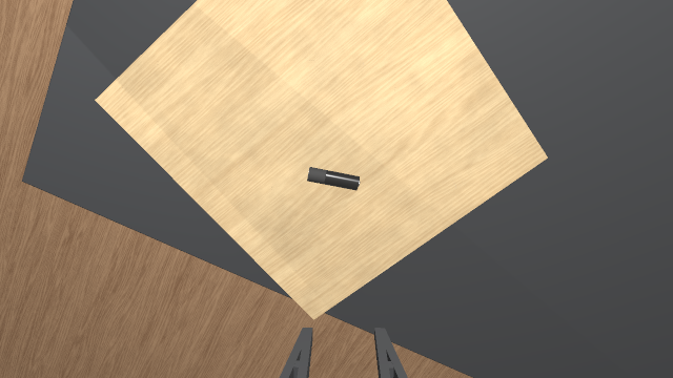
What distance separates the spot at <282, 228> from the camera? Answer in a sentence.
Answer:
The spot at <282, 228> lies at roughly 0.401 meters from the camera.
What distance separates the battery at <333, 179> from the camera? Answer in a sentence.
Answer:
The battery at <333, 179> lies at roughly 0.369 meters from the camera.
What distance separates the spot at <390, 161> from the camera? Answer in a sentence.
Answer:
The spot at <390, 161> lies at roughly 0.379 meters from the camera.
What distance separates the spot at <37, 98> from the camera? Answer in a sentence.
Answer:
The spot at <37, 98> lies at roughly 1.260 meters from the camera.
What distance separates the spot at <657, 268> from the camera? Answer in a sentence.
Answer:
The spot at <657, 268> lies at roughly 0.423 meters from the camera.
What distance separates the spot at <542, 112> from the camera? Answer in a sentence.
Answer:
The spot at <542, 112> lies at roughly 0.367 meters from the camera.
